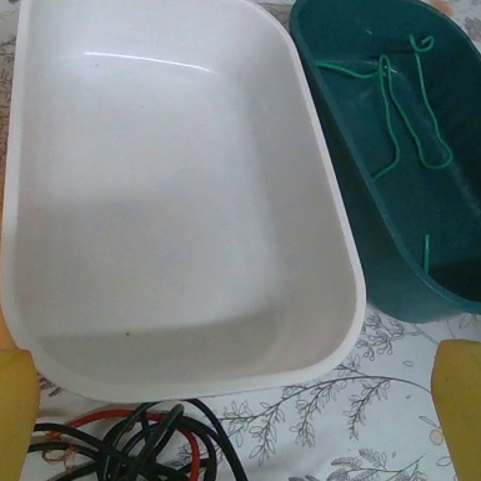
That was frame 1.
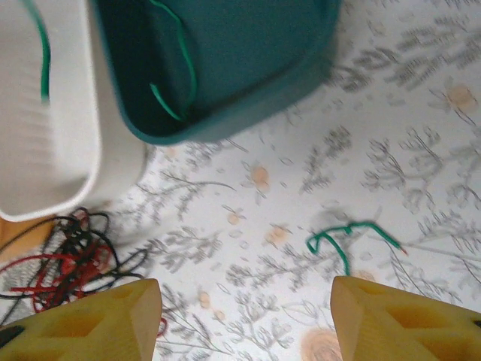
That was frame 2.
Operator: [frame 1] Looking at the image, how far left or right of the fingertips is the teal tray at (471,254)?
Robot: 0.177 meters right, approximately.
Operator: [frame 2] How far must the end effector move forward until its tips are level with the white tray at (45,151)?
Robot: 0.255 meters forward.
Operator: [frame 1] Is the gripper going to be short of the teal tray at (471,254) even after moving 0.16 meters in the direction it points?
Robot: yes
